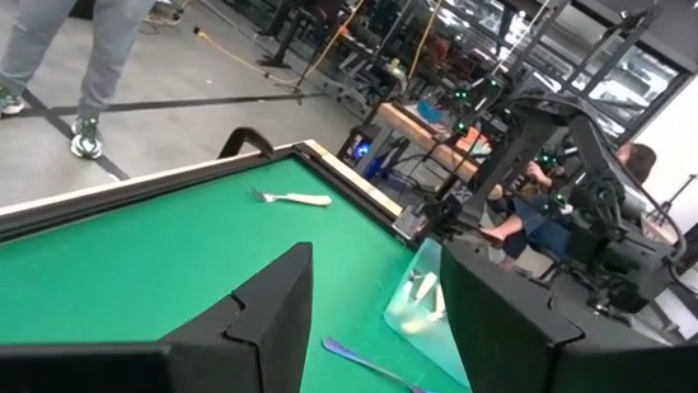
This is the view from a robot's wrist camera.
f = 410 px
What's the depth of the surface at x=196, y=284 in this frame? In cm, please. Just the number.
48.6

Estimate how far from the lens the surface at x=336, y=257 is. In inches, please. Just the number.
27.8

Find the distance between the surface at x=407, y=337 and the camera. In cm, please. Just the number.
62.3

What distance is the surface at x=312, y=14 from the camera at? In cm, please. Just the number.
410.6

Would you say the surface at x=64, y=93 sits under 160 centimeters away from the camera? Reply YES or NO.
NO

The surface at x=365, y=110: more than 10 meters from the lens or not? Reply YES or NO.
NO

